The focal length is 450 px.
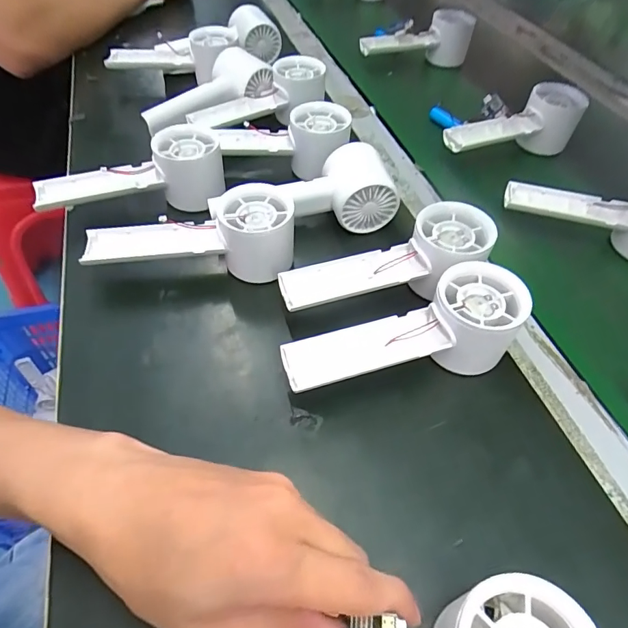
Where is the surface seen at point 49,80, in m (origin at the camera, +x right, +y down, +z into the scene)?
(-0.392, -0.347, 0.669)

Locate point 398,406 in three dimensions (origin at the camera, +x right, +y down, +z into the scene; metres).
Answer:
(0.056, 0.061, 0.298)

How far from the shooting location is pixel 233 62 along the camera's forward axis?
492 mm

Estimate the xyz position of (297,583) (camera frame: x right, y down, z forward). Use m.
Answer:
(-0.006, 0.096, 0.160)

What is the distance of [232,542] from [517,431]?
203 mm

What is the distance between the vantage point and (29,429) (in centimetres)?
22.5

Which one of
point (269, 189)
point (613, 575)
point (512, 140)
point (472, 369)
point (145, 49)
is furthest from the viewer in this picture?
point (145, 49)

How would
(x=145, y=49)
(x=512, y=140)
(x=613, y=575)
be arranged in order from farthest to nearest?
(x=145, y=49) > (x=512, y=140) > (x=613, y=575)

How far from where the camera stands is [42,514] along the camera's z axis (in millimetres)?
189

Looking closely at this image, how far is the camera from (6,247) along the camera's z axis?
1.010m

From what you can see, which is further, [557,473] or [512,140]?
[512,140]

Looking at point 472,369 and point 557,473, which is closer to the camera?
point 557,473

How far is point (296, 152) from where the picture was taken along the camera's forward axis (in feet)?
1.412

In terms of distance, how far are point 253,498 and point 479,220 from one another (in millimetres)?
259

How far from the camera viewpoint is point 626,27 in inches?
50.33

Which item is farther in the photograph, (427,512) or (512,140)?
(512,140)

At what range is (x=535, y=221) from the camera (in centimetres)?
41.7

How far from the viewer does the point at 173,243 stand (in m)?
0.363

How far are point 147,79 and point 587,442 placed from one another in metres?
0.610

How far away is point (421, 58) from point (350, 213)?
0.399 metres

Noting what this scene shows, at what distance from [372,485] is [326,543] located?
9.1 cm

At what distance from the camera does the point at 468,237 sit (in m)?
0.333

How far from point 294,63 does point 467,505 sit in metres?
0.466
